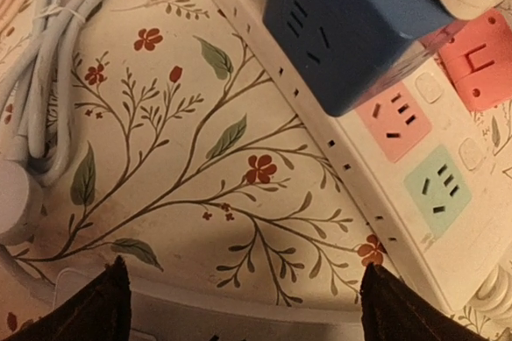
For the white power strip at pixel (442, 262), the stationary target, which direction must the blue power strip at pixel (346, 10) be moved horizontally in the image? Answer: right
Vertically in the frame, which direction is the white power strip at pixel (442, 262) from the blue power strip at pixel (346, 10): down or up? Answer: down
